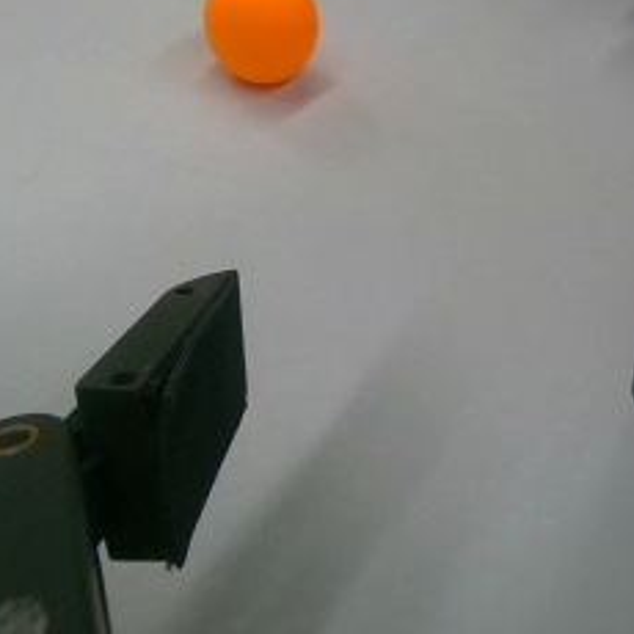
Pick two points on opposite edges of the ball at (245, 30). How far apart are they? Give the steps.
True size ≈ 3.8 cm
Edges: (205, 30), (318, 30)
Size in pixels = 318 - 205 = 113 px
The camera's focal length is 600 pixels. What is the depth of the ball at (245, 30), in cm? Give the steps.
Depth = focal length × true size / size in pixels = 600 × 3.8 / 113 = 20.2 cm
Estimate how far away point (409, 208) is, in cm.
19.9
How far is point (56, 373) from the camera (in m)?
0.147
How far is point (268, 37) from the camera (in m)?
0.199
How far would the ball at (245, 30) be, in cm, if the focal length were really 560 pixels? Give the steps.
Depth = focal length × true size / size in pixels = 560 × 3.8 / 113 = 18.8 cm
